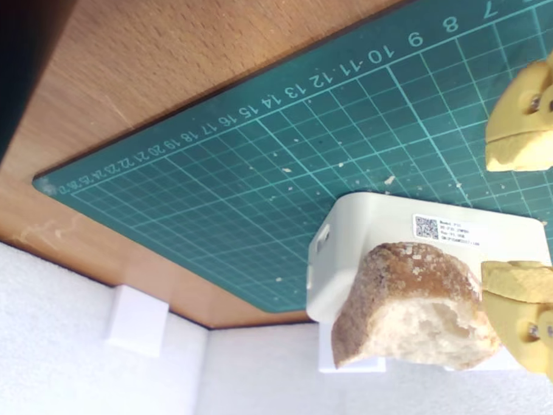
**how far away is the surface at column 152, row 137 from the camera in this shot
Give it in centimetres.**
Approximately 25.4 centimetres.

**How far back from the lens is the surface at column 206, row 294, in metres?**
It's roughly 0.482 metres from the lens.

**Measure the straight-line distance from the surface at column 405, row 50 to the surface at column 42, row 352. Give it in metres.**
Around 0.395 metres.

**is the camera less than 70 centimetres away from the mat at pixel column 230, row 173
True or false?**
True

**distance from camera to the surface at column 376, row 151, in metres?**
About 0.249 metres from the camera.

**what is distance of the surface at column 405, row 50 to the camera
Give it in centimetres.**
Close to 19.2 centimetres.

